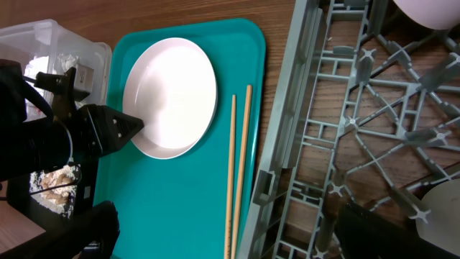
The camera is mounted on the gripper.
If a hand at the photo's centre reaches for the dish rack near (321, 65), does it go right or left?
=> right
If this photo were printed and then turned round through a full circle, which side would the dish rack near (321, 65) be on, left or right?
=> right
